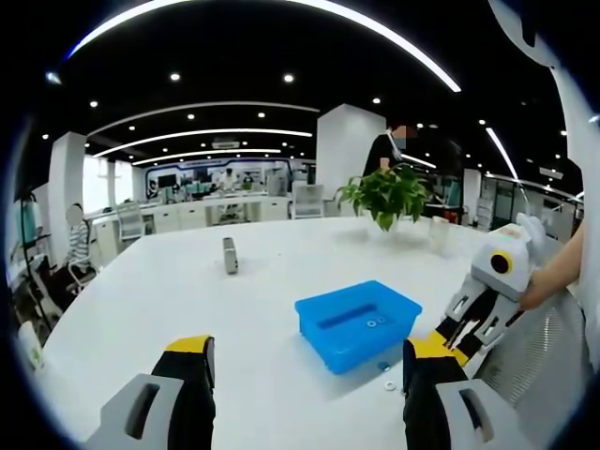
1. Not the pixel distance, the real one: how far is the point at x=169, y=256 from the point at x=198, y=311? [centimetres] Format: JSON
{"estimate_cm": 39}
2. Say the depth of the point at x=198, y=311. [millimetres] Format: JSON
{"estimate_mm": 316}
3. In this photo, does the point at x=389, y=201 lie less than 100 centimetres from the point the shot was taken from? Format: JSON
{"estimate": true}
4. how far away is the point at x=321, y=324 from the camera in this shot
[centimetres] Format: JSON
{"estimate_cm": 30}
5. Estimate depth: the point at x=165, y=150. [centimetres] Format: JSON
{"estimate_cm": 414}
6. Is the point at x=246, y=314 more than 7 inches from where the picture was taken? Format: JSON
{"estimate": true}
